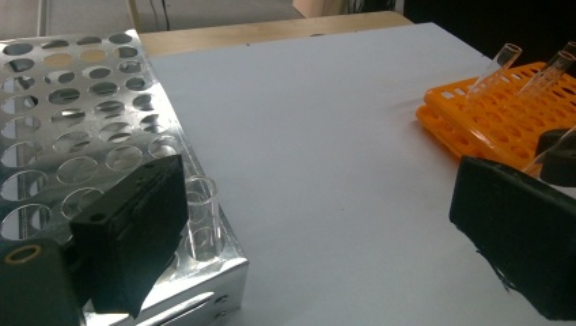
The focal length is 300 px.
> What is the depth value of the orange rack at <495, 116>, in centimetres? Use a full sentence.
The camera is separated from the orange rack at <495, 116> by 31.2 cm.
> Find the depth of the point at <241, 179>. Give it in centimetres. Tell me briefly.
The depth of the point at <241, 179> is 26.5 cm.
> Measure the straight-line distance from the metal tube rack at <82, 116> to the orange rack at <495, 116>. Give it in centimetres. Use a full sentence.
The direct distance between the metal tube rack at <82, 116> and the orange rack at <495, 116> works out to 37.4 cm.
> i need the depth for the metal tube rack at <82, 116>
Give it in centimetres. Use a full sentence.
The z-distance from the camera to the metal tube rack at <82, 116> is 18.8 cm.
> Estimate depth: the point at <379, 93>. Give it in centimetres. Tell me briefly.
The camera depth at the point at <379, 93> is 39.0 cm.
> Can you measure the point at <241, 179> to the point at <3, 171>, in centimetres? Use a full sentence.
Measured point to point, the point at <241, 179> and the point at <3, 171> are 15.5 cm apart.
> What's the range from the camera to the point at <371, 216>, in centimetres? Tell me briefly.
The camera depth at the point at <371, 216> is 26.0 cm.
